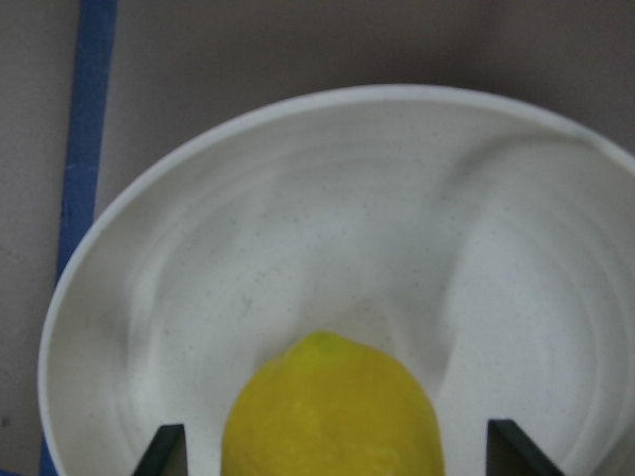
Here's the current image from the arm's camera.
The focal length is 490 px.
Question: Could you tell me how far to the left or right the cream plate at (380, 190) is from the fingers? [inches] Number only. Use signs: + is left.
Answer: -0.5

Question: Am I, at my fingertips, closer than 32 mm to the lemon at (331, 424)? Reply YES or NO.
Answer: NO

